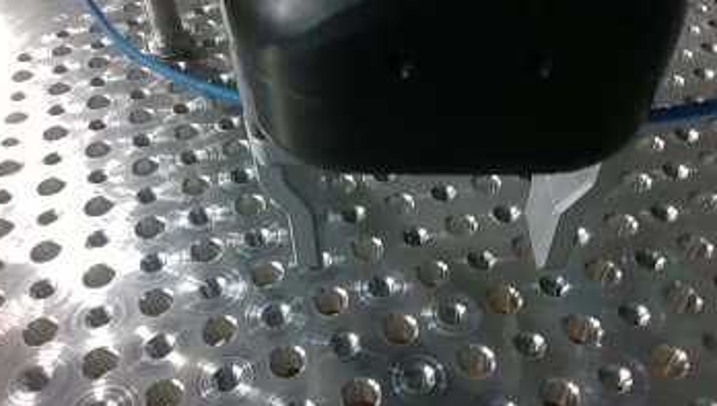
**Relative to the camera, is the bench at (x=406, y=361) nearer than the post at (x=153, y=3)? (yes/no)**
Yes

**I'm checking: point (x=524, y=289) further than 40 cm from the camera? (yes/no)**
No

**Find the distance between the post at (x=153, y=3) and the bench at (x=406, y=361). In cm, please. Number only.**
16.8

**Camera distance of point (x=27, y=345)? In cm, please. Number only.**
16.0

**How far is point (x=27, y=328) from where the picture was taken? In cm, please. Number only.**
16.3

